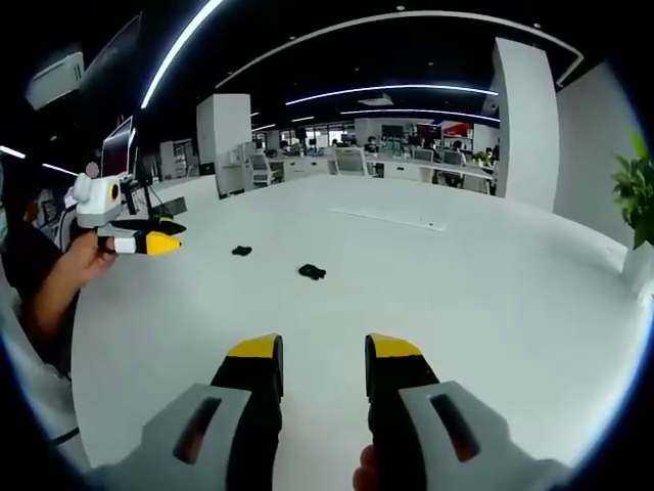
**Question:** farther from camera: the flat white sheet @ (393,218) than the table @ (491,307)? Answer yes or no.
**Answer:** Yes.

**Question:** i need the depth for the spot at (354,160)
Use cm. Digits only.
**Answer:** 234.5

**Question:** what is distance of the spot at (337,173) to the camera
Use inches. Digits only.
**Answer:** 102.3

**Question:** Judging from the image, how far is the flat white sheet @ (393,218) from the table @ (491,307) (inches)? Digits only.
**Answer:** 11.6

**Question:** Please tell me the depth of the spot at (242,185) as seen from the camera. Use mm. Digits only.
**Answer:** 4442

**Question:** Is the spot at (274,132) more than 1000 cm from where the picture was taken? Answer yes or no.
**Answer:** No.

